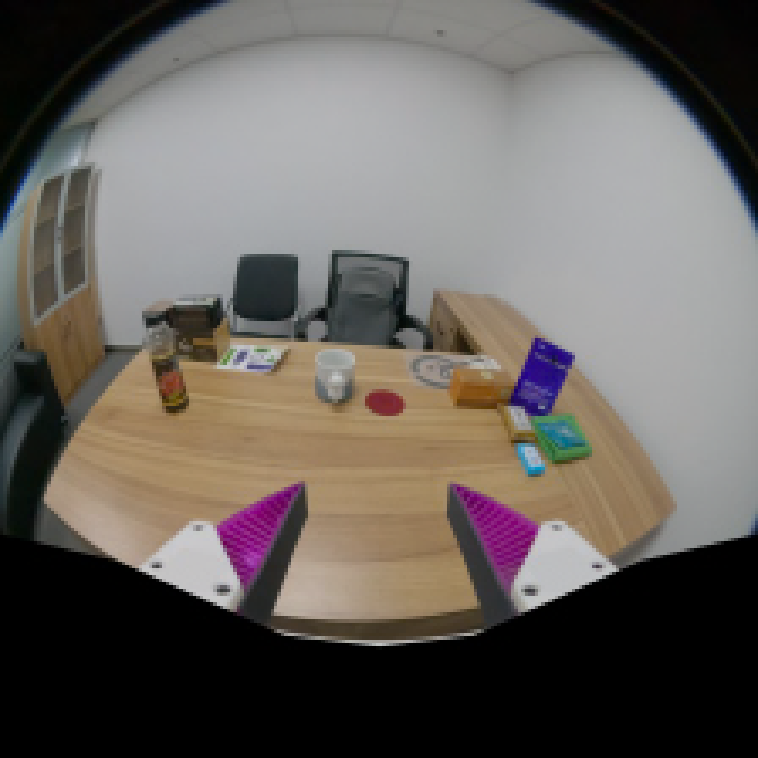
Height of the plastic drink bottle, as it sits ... 7.7 inches
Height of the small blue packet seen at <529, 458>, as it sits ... 0.8 inches
